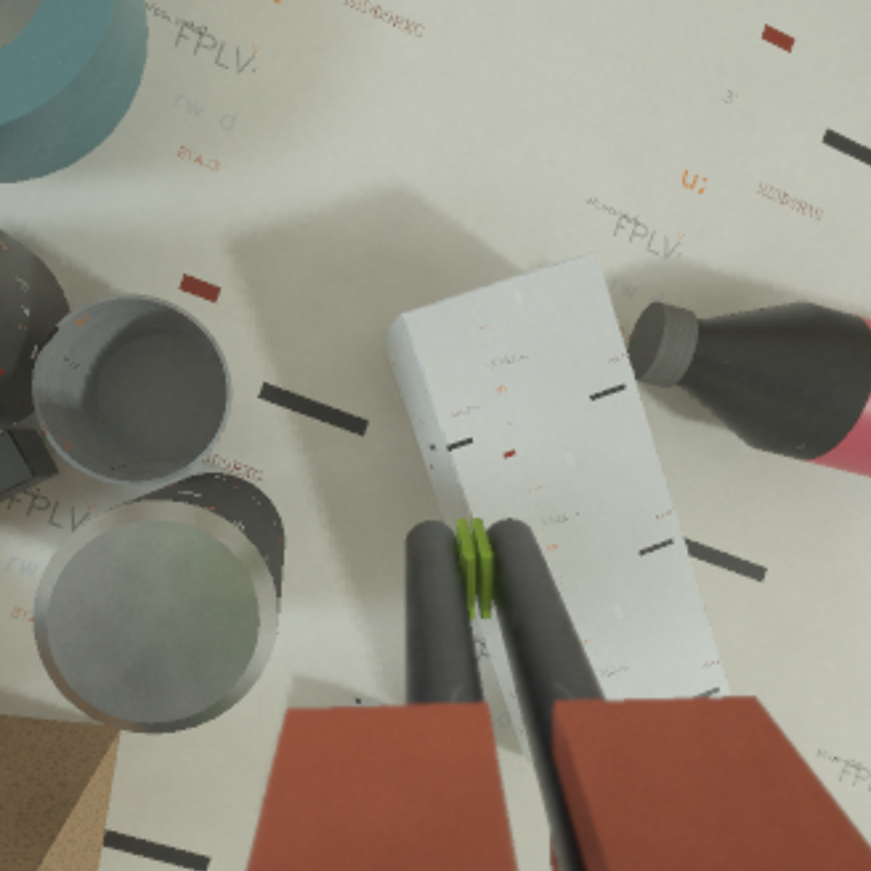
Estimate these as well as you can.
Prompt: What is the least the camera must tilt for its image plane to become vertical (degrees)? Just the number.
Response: 80

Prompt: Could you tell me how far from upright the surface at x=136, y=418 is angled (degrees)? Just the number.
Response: 90

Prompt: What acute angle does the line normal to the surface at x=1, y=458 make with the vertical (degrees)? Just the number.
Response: 0

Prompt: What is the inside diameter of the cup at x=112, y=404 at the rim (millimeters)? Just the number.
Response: 55

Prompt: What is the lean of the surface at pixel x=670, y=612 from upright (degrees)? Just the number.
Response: 90

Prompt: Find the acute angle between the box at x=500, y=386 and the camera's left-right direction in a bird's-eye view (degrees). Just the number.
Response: 71

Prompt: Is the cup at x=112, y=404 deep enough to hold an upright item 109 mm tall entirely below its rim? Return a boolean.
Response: false

